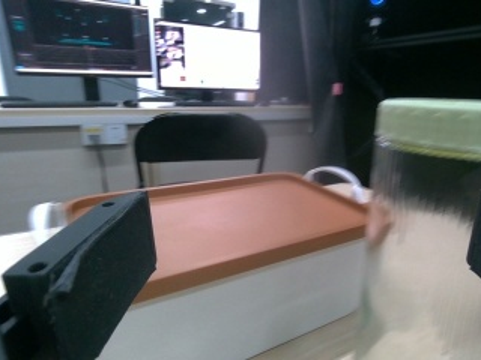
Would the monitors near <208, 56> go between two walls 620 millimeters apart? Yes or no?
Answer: yes
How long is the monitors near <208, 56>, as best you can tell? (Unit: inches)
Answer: approximately 22.3 inches
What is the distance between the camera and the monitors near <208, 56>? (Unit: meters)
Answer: approximately 1.793 meters
